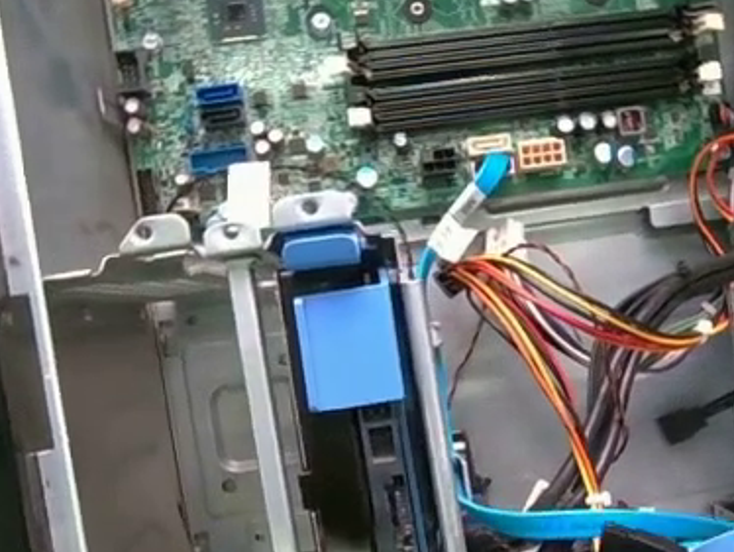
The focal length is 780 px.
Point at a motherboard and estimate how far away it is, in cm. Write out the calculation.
Position in the image: (367, 10)
Edges: (112, 23), (721, 23)
Apparent size = 721 - 112 = 609 px
True size ≈ 23.9 cm
Depth = focal length × true size / apparent size = 780 × 23.9 / 609 = 30.6 cm
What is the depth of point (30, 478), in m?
0.153
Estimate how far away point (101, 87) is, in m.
0.282
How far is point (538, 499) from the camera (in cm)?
26.2
